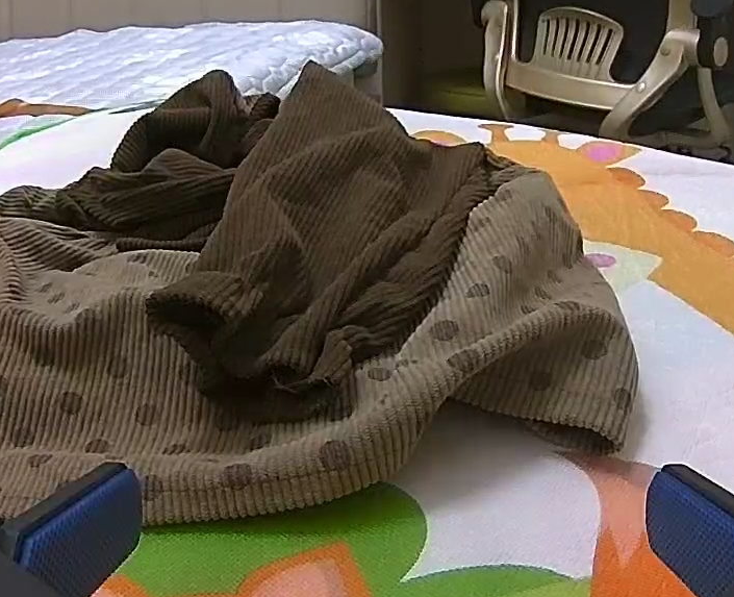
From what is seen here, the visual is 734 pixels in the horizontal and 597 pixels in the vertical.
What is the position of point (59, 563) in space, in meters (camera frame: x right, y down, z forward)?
(-0.044, 0.037, 0.100)

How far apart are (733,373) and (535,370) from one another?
3.90 inches

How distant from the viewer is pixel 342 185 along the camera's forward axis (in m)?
0.36

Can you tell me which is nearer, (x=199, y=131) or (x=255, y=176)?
(x=255, y=176)

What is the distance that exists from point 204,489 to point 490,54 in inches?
53.82

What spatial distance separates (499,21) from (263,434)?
1345 mm

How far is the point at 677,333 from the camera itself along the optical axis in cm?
33.0

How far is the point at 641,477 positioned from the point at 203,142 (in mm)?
309

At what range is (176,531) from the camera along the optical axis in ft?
0.77

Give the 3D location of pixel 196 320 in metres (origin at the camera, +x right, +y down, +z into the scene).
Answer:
(-0.058, 0.007, 0.261)

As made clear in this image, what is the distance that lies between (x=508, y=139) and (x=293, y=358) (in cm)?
38.0

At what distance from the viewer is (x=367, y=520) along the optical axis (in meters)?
0.24

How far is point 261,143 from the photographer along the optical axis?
1.308ft

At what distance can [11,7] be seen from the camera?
5.569 ft

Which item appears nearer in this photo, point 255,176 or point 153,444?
point 153,444

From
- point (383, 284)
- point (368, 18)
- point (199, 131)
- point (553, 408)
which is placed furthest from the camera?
point (368, 18)

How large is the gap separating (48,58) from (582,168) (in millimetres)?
1163

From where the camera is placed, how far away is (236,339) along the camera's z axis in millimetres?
269

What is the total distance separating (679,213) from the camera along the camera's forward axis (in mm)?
454

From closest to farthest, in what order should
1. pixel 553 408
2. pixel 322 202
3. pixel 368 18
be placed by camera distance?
pixel 553 408, pixel 322 202, pixel 368 18

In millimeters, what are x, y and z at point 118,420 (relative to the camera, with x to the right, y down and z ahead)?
(-94, 46, 281)

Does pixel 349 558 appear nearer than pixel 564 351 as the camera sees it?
Yes

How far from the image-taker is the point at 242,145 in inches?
17.31
